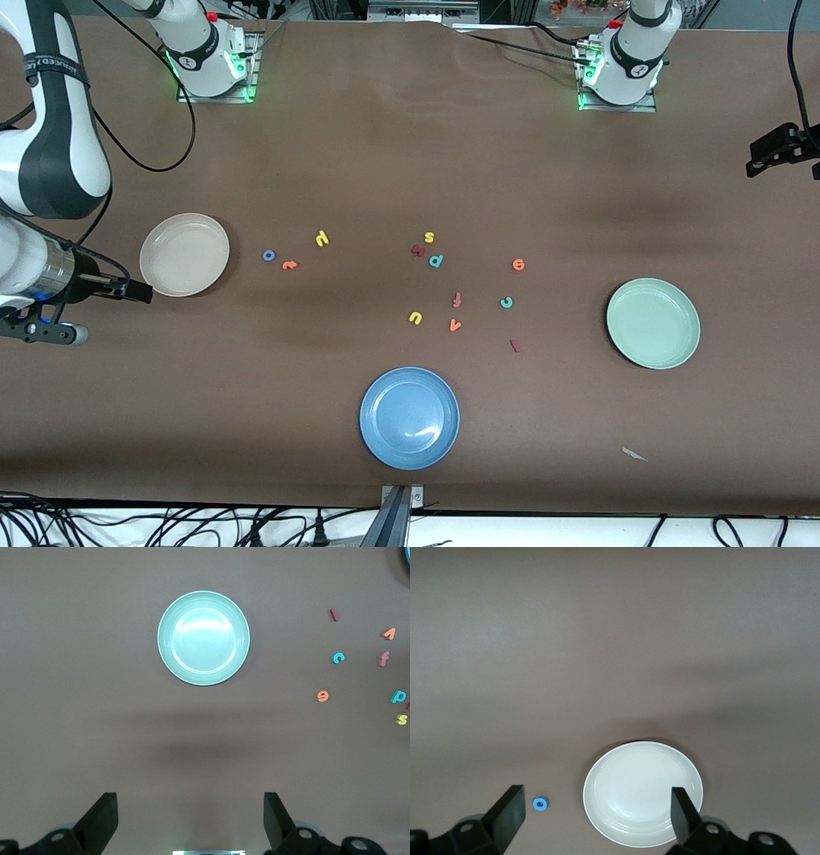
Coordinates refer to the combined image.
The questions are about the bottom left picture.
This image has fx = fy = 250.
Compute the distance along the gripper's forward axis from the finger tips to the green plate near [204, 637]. The green plate near [204, 637] is 397 millimeters ahead.
